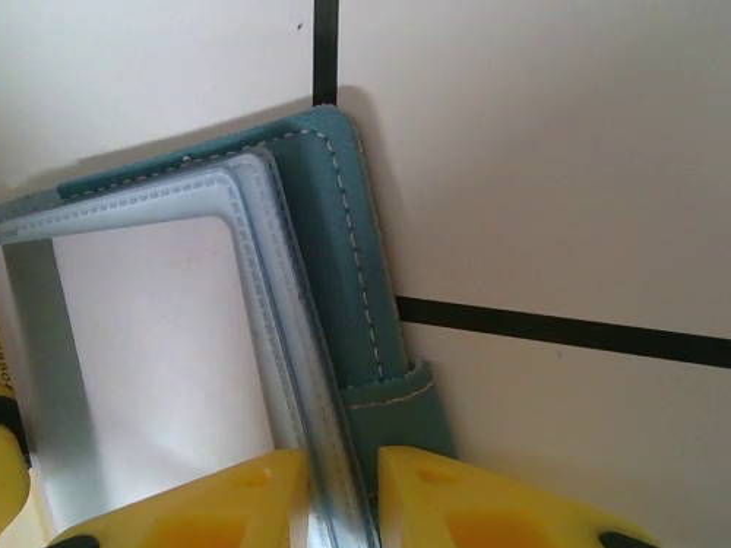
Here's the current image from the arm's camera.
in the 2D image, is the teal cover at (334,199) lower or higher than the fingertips Higher.
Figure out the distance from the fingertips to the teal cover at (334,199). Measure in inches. About 1.8 inches.
